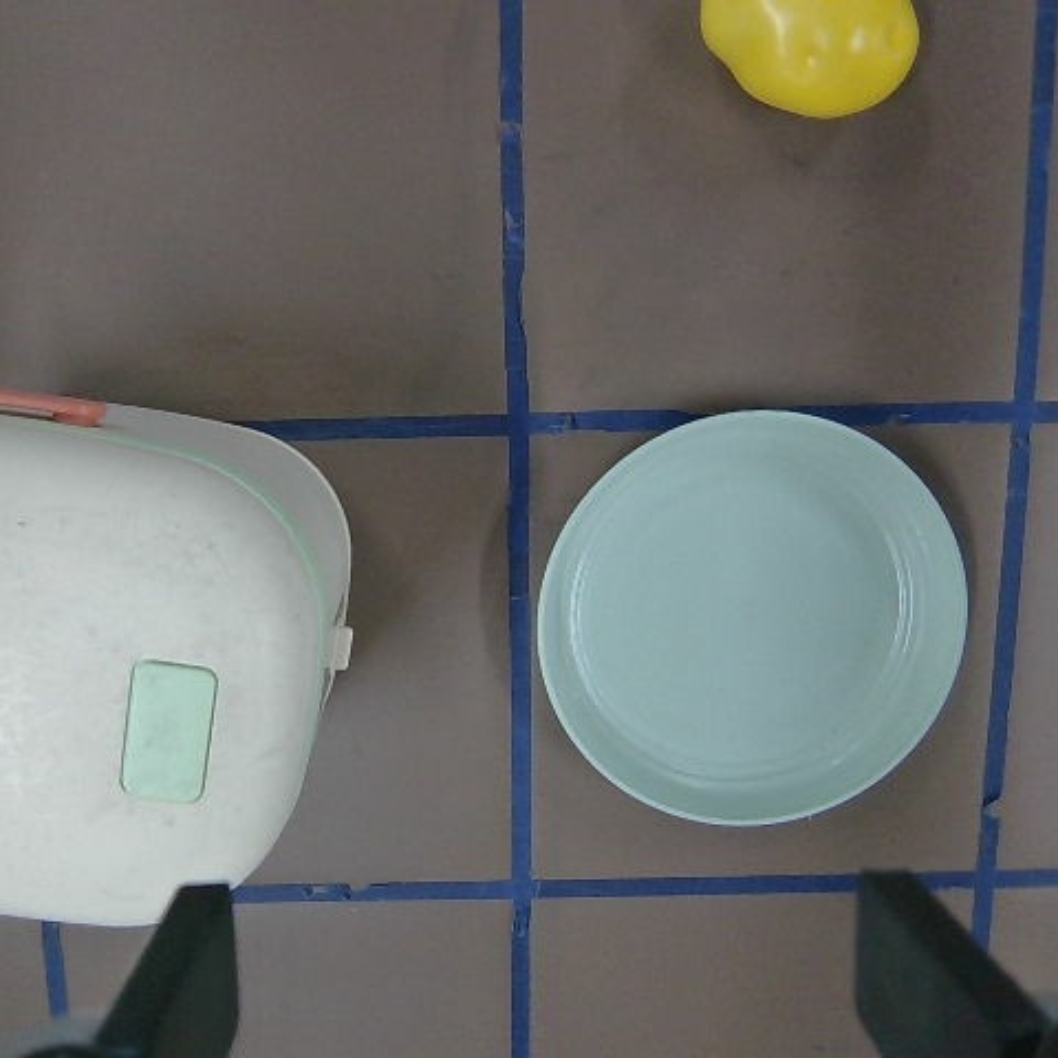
(1) Do you know how wide the green plate seen at 754,605 is? Measure in centimeters. A rough figure will do. Just the number.
Solution: 20
(2) What's the camera's distance to the green plate seen at 754,605? Measure in centimeters. A rough figure will do. Just the number.
Solution: 49
